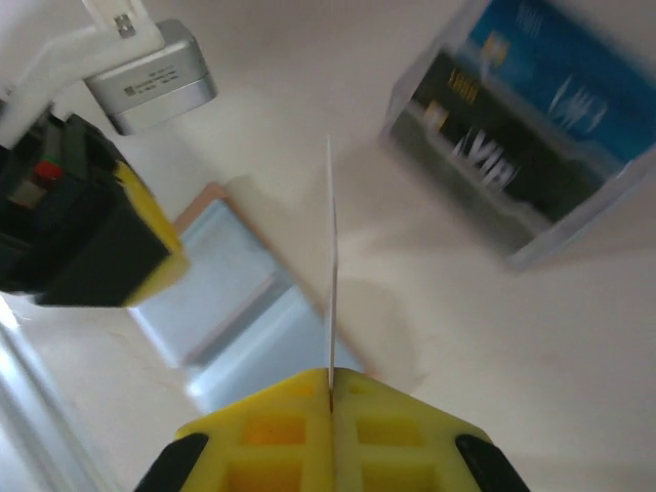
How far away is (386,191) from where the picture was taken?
22.9 cm

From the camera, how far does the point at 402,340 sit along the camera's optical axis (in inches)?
8.83

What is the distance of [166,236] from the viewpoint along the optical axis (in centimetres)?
19.8

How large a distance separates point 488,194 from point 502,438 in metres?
0.13

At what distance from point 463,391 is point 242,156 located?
18.9cm

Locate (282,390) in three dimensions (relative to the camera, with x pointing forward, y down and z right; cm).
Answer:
(7.9, 2.8, -0.9)

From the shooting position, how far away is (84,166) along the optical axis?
0.15m

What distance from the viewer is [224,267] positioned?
244 mm

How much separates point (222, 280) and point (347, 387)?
17.7cm

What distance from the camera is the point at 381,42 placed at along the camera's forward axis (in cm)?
23.3

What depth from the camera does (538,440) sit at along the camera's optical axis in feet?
0.67

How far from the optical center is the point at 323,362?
0.23 m

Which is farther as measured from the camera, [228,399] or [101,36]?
[228,399]

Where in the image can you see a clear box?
(523, 133)

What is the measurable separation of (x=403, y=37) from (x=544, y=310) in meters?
0.17

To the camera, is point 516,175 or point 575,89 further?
point 516,175

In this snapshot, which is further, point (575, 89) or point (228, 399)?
point (228, 399)

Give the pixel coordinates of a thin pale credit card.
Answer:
(334, 256)

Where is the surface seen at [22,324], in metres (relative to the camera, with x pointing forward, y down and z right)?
(0.297, 0.058, -0.227)
